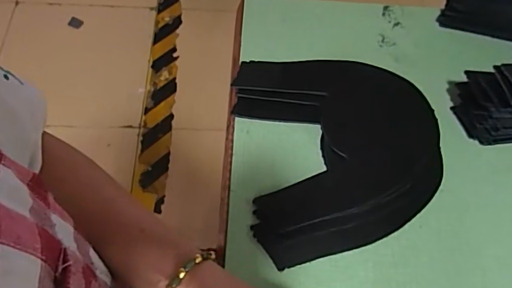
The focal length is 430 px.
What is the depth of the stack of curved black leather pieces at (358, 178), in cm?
51.5
